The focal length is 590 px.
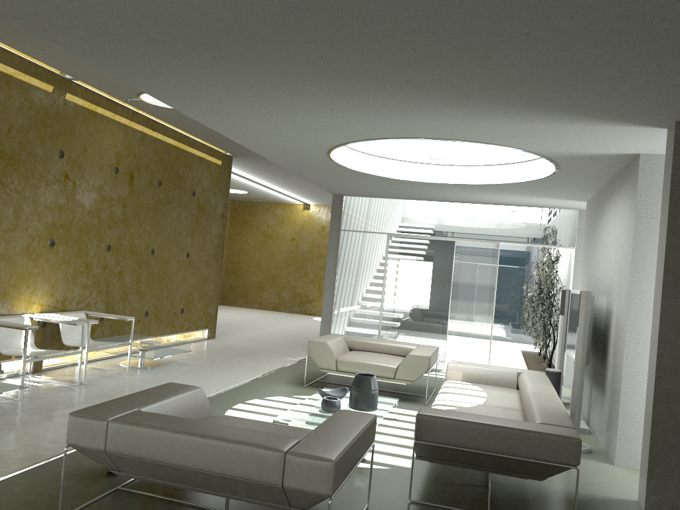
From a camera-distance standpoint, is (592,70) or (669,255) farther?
(669,255)

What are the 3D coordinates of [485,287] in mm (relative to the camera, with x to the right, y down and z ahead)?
(2281, 504, 9217)

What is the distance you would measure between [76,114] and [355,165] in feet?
10.8

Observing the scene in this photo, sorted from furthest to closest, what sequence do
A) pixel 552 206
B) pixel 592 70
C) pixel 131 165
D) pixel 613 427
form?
pixel 552 206, pixel 131 165, pixel 613 427, pixel 592 70

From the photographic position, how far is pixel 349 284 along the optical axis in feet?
32.2

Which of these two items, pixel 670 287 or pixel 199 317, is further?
pixel 199 317

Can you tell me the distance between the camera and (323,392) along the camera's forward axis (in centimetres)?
549

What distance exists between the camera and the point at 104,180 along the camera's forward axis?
24.1 ft

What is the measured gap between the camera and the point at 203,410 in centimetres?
389

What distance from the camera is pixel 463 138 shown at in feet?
16.9

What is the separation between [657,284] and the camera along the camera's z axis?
4.20 m

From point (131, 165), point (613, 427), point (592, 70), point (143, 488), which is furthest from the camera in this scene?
point (131, 165)

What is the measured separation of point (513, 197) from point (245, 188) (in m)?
8.55

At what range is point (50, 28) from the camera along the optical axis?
3.44m

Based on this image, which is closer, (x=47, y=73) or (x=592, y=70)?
(x=592, y=70)

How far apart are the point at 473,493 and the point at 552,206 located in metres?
5.91

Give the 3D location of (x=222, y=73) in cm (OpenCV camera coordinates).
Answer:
(-79, -122, 397)

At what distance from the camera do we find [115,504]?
337 cm

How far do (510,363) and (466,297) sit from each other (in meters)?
2.46

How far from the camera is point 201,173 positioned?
9.69m

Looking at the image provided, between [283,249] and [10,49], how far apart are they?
12.2 m

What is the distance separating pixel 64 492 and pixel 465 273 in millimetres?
6942

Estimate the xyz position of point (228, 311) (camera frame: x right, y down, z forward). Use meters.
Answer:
(-3.08, 1.56, 16.18)
